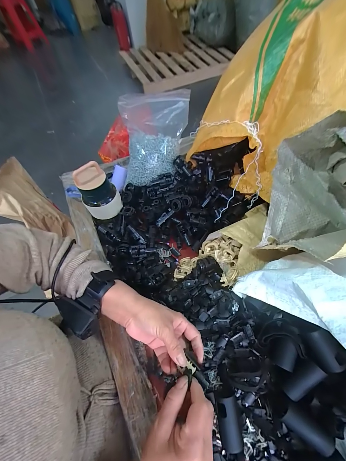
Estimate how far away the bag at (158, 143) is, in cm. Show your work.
Edge pixels: (145, 94), (145, 185)
Real span ~ 20.6 cm
Span in the image = 185 - 94 = 91 px
Focal length ~ 180 px
Distance = focal length * real span / span in the image = 180 * 20.6 / 91 = 40.7 cm
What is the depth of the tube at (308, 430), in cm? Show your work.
Edge pixels: (286, 411), (333, 452)
Real span ~ 8.5 cm
Span in the image = sqrt((333 - 286)**2 + (452 - 411)**2) = 62 px
Distance = focal length * real span / span in the image = 180 * 8.5 / 62 = 24.7 cm
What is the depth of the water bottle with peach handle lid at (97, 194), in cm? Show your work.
Edge pixels: (82, 165), (114, 217)
Real span ~ 12.8 cm
Span in the image = sqrt((114 - 82)**2 + (217 - 165)**2) = 61 px
Distance = focal length * real span / span in the image = 180 * 12.8 / 61 = 37.8 cm
